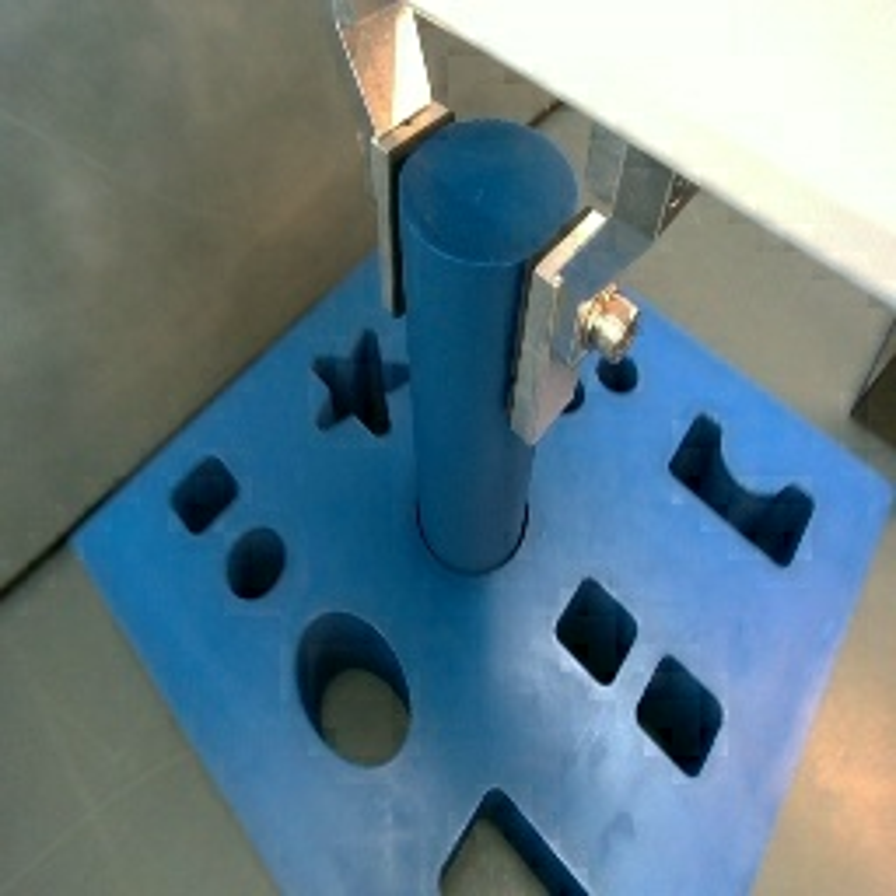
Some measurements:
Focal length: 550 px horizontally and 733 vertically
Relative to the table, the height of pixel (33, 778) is 0mm.
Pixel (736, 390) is 49mm above the table.
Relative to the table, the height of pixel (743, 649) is 48mm.
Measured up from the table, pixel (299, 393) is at 50mm.
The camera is 233mm above the table.
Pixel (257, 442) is 50mm above the table.
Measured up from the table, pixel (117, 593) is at 50mm.
